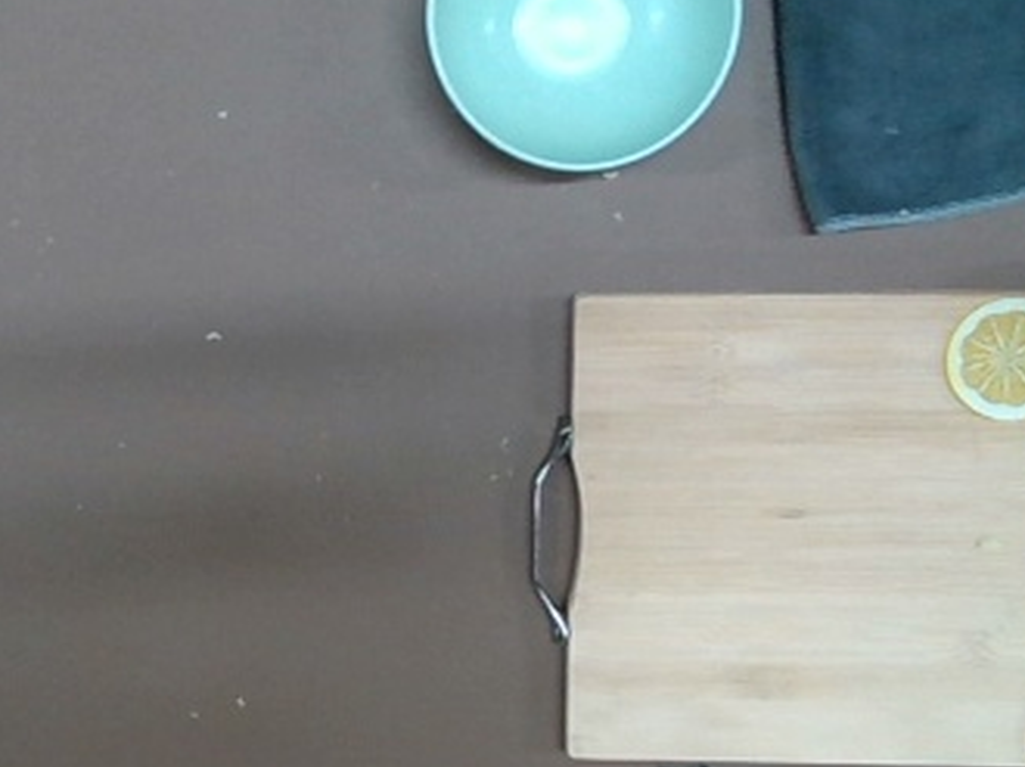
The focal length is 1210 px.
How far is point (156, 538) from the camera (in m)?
0.617
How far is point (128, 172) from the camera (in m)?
0.588
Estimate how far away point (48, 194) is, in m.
0.592
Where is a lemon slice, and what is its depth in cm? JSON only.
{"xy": [1007, 361], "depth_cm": 56.4}
